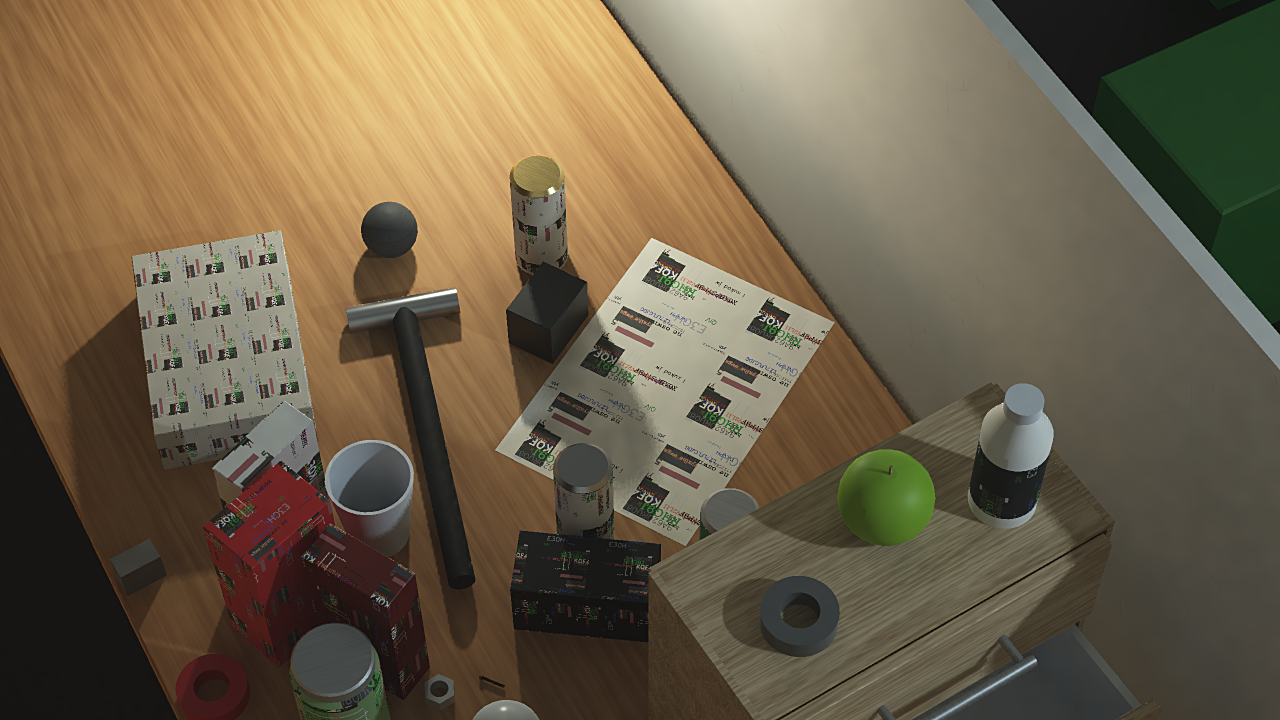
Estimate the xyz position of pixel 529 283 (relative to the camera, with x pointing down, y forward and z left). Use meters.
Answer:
(-0.074, 2.361, 0.108)

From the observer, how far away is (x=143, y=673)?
305.1 centimetres

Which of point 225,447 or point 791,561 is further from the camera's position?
point 225,447

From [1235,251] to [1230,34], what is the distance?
0.977 ft

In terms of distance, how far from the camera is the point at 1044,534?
1.96 meters

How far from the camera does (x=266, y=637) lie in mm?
2148

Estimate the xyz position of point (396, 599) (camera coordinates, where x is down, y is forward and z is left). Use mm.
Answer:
(201, 2037, 204)

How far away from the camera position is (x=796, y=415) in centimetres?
234.0

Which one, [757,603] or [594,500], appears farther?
[594,500]

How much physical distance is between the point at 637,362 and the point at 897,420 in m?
0.26

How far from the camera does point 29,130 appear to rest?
8.362 feet

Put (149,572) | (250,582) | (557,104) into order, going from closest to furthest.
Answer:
(250,582), (149,572), (557,104)

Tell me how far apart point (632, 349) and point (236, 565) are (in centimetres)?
49.9

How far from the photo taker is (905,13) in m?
2.17

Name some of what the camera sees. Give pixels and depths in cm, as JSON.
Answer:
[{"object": "box", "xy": [218, 343], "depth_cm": 231.7}, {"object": "hammer", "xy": [425, 413], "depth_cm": 231.2}]

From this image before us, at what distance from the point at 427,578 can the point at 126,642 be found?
966 mm

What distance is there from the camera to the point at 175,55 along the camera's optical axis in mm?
2608

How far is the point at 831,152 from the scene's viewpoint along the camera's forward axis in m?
2.46
